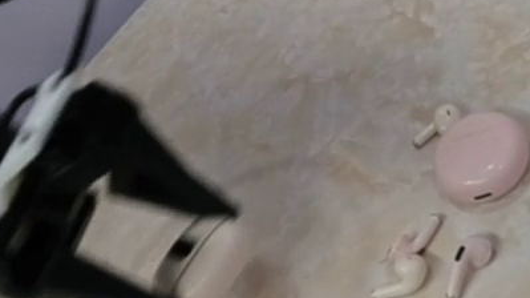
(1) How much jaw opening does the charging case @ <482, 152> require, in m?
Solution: The span of the charging case @ <482, 152> from edge to edge is 0.047 meters.
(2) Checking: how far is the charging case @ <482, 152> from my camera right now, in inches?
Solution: The charging case @ <482, 152> has a depth from the camera of 12.7 inches.
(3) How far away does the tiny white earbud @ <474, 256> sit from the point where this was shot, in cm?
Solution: The tiny white earbud @ <474, 256> appears at a camera distance of 30.5 centimeters.
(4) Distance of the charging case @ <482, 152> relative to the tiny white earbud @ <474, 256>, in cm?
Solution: The actual distance between the tiny white earbud @ <474, 256> and the charging case @ <482, 152> is close to 5.1 centimeters.
